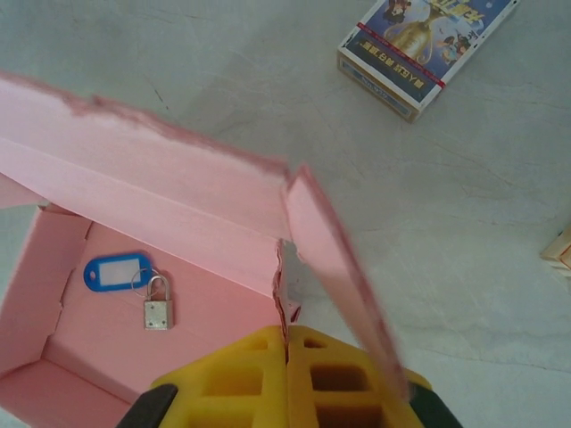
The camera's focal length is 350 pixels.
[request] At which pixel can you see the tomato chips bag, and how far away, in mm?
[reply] Tomato chips bag not visible
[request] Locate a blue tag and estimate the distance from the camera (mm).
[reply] column 116, row 271, 223 mm
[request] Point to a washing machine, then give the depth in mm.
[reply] No washing machine visible
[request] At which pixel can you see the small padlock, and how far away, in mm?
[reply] column 157, row 308, 212 mm
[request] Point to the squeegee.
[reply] Not in this picture
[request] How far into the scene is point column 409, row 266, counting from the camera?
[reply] 199 mm
